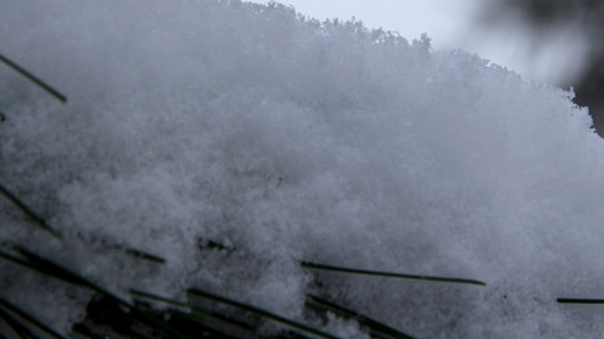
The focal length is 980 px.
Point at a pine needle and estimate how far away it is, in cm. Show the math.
Position in the image: (391, 274)
Endpoints: (300, 264), (485, 284)
Size in the image = sqrt((485 - 300)^2 + (284 - 264)^2) = 186 px
Physical size ≈ 4.5 cm
Depth = focal length * physical size / size in the image = 980 * 4.5 / 186 = 23.7 cm
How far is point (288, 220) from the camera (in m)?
0.24
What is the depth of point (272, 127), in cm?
25.9
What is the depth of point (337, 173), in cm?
25.7
